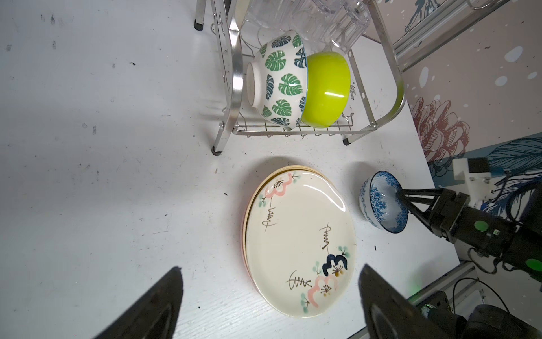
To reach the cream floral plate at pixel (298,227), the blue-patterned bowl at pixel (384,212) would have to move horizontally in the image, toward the left.
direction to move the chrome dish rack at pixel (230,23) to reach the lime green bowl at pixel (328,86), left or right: right
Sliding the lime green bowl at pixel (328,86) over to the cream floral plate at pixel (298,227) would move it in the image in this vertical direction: down.
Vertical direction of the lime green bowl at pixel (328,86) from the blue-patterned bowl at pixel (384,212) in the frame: up
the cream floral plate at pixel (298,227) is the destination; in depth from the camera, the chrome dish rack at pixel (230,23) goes farther
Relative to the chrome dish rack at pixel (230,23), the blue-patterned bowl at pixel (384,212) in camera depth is farther.
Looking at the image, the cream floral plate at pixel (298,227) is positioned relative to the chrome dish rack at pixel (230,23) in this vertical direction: down.
